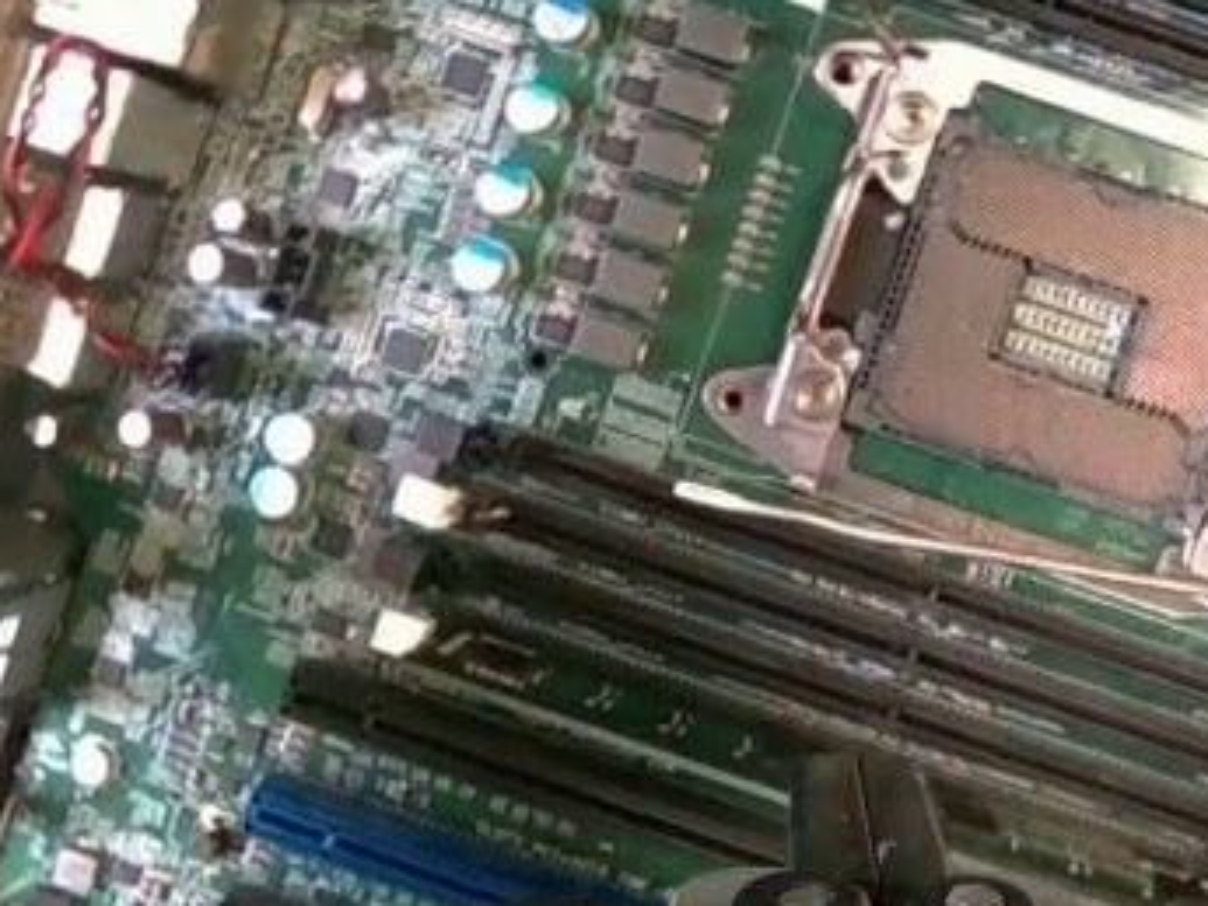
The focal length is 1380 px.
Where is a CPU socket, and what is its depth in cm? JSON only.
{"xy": [1073, 330], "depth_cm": 22.1}
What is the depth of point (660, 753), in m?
0.22
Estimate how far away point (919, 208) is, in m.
0.22
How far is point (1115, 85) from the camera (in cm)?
22.2
